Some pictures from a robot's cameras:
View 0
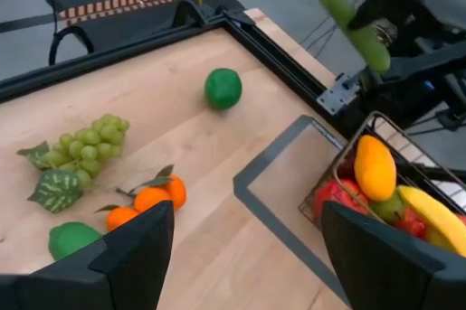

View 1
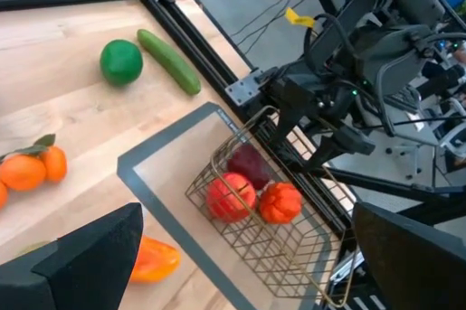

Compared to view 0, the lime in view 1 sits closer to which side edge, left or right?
Left

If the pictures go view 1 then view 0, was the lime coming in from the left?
Yes

